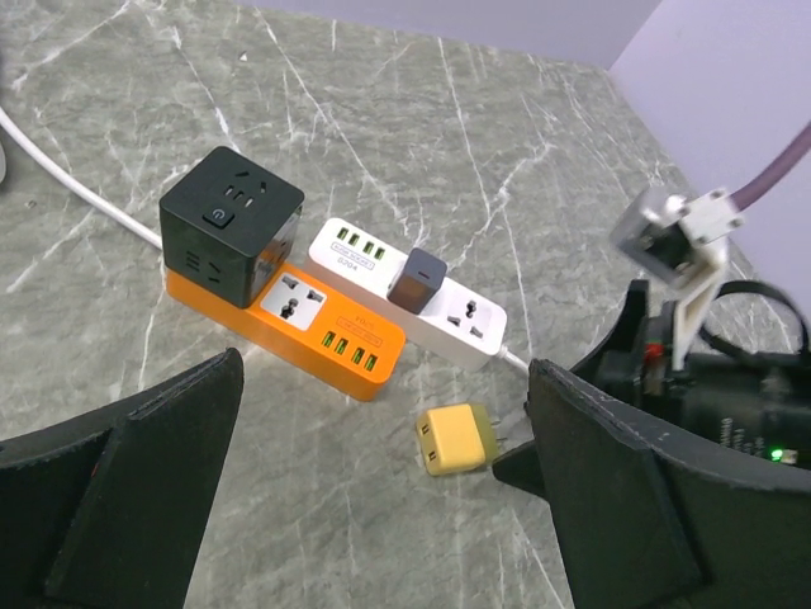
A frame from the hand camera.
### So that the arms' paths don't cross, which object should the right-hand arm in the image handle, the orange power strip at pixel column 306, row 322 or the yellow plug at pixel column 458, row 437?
The yellow plug.

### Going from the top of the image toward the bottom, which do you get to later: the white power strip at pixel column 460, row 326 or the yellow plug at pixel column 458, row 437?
The yellow plug.

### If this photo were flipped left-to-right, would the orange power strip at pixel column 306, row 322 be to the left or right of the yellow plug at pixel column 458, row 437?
Right.

